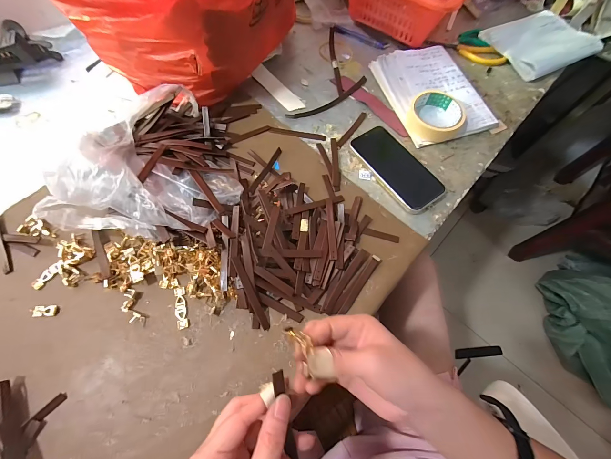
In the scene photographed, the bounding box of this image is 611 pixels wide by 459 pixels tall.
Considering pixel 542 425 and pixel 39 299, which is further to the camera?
pixel 542 425

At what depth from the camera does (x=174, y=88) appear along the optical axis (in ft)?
1.37

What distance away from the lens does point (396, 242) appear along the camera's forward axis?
1.313ft

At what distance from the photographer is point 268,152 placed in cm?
45.8

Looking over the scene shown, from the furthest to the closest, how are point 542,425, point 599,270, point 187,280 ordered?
point 599,270
point 542,425
point 187,280

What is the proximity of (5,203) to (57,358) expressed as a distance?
26.2 centimetres

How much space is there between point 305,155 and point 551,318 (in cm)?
119.8

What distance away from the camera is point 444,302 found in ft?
4.00

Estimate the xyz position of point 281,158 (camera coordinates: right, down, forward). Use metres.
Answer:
(-0.039, -0.116, 0.458)

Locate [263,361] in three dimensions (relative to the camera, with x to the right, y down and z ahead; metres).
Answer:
(-0.049, 0.155, 0.331)

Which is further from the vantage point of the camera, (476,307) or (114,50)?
(476,307)

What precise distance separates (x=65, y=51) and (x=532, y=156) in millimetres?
1663

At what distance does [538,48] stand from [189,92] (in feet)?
2.21

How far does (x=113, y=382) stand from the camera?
0.32 meters

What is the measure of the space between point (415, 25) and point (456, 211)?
85.6cm

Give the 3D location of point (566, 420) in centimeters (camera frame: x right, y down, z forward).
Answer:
(90.2, 65.7, 97.5)

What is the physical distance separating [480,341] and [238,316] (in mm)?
1006

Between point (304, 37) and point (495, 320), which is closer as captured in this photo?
point (304, 37)

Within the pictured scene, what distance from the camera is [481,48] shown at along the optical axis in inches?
23.02

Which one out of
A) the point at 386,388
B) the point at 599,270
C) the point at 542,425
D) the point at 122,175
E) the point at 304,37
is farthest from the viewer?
the point at 599,270

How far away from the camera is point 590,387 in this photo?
3.070 feet

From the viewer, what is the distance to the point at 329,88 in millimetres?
526

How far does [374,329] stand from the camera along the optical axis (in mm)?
262
